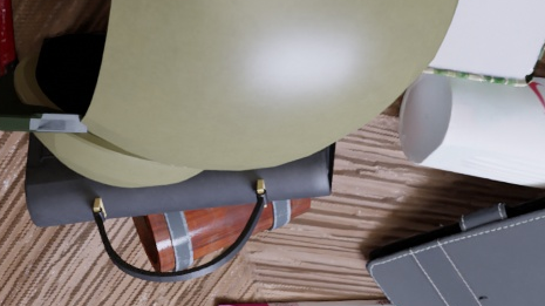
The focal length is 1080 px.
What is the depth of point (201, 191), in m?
0.57
